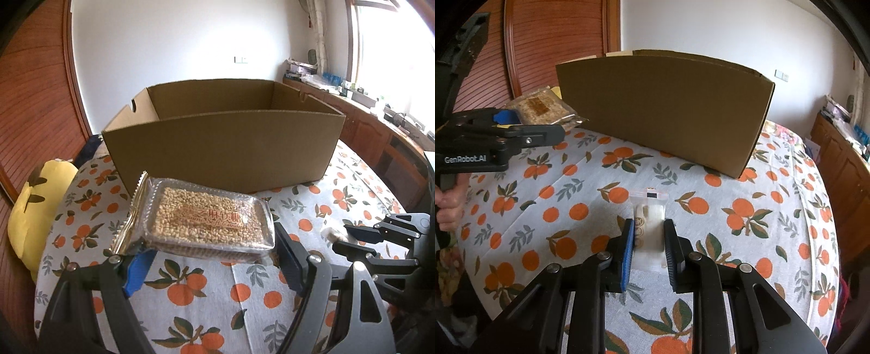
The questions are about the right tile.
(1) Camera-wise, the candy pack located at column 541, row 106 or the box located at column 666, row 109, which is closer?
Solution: candy pack
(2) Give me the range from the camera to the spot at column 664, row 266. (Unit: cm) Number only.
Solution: 10.6
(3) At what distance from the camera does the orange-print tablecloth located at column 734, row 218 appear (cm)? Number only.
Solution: 14.9
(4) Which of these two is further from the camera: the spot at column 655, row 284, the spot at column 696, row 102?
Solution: spot at column 696, row 102
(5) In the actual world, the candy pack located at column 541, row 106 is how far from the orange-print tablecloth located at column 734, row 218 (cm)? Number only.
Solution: 22.6
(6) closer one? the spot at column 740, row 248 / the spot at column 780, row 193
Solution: spot at column 740, row 248
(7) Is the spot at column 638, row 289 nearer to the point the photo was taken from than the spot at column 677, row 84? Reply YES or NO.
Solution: YES
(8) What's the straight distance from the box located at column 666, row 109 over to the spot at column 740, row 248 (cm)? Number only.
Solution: 16.1
